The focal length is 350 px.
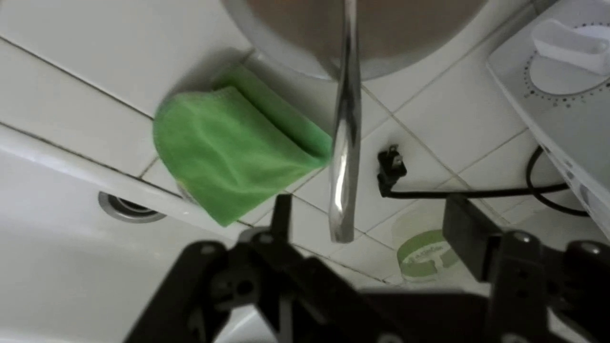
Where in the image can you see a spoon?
(347, 157)

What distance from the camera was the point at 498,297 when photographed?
8.5cm

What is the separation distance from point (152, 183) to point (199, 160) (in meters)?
0.051

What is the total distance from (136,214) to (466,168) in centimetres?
51.8

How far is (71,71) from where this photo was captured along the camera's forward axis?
0.206m

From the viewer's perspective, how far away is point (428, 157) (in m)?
0.310

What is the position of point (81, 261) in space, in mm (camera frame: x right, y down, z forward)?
(-375, 150, 583)

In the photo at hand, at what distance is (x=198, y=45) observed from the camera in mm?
208

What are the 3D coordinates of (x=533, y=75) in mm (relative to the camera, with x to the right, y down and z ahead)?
(123, -52, 189)

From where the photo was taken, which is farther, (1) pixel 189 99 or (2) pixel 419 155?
(2) pixel 419 155

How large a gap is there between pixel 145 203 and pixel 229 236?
0.284ft

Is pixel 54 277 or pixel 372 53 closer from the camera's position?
pixel 372 53

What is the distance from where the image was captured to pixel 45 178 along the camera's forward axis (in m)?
0.497

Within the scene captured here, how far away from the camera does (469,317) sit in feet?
0.283

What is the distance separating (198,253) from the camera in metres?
0.108

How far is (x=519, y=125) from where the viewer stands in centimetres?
30.0

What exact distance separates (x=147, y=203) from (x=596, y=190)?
0.301 m

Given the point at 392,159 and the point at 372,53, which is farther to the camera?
the point at 392,159
